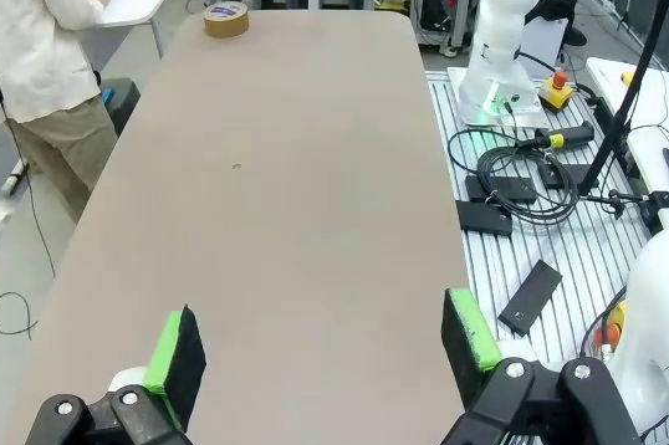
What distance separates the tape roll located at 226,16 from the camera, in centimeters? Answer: 104.9 cm
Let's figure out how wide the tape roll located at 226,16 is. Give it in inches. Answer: 4.3 in
